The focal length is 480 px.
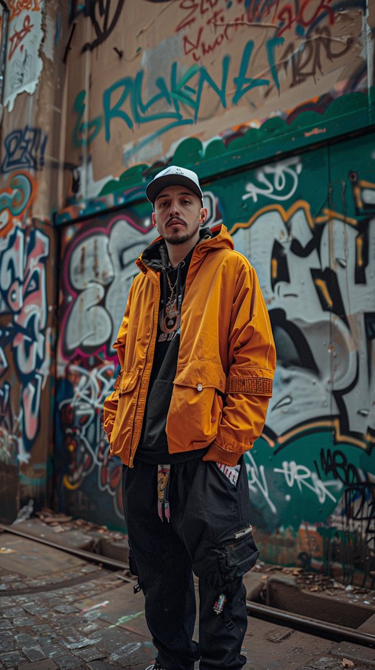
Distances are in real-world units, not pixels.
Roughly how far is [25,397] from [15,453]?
686mm

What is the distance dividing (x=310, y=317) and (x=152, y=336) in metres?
2.00

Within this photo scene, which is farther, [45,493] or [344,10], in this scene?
[45,493]

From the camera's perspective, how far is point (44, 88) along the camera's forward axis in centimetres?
623

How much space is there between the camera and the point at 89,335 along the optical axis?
5758 mm

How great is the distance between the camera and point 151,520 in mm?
2182

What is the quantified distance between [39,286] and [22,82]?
2.76m

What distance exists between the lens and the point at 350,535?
355cm

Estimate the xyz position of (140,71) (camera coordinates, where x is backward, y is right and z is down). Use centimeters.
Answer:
(-555, -54, -303)

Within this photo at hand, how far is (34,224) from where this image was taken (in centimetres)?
617

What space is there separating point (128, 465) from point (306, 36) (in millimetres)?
3860

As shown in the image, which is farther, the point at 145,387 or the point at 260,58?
the point at 260,58

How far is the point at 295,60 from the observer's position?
4152 millimetres

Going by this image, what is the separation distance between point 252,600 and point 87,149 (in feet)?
17.7

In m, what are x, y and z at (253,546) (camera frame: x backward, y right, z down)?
(-2.04, 0.28, 0.89)

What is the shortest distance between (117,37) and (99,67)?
1.36ft

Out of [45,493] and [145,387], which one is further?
[45,493]

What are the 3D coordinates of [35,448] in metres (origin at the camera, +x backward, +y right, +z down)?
(-5.89, -1.86, 1.38)

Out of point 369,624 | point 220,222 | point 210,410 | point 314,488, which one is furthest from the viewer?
point 220,222

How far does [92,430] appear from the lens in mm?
5574

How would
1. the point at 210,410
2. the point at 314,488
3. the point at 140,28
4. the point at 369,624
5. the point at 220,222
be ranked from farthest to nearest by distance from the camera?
the point at 140,28
the point at 220,222
the point at 314,488
the point at 369,624
the point at 210,410

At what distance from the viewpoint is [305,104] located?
13.3ft

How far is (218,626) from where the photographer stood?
190 cm
